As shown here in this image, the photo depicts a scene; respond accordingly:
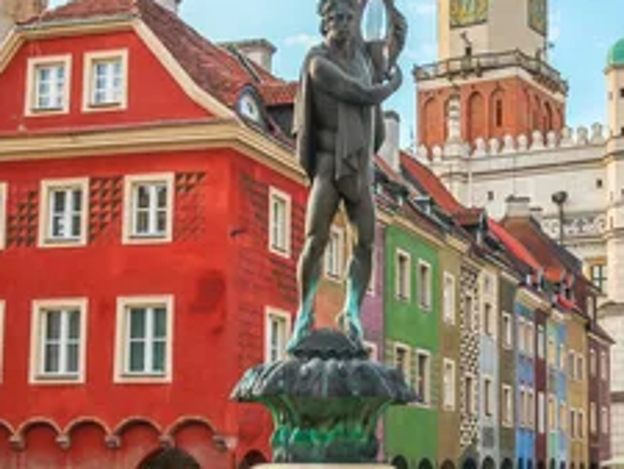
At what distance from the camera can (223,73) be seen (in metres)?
30.4

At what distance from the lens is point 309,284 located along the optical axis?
11841 mm

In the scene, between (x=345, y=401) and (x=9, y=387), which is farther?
(x=9, y=387)

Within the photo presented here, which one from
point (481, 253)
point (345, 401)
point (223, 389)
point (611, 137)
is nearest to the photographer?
point (345, 401)

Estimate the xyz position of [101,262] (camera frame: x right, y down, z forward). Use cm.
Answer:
(-417, 57, 2864)

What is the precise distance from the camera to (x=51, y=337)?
94.6ft

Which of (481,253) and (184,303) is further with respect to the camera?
(481,253)

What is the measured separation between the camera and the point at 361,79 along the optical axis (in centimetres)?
1195

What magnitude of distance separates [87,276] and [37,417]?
117 inches

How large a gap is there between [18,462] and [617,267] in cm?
5349

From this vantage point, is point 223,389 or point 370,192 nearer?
point 370,192

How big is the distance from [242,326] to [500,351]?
60.9 ft

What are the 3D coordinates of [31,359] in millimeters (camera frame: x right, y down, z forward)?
(-5549, 2512, 28748)

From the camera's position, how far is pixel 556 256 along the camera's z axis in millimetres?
59243

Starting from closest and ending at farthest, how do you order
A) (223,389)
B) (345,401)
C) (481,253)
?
(345,401) → (223,389) → (481,253)

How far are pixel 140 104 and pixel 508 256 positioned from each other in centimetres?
2142

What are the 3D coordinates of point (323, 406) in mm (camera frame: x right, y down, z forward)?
(86, 1305, 10626)

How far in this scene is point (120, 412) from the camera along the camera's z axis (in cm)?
2792

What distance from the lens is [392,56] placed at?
1226 cm

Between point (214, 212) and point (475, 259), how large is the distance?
15952mm

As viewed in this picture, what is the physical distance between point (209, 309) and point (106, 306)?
2.21 meters

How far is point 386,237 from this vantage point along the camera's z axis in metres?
34.7

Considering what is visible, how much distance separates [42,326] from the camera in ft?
94.7
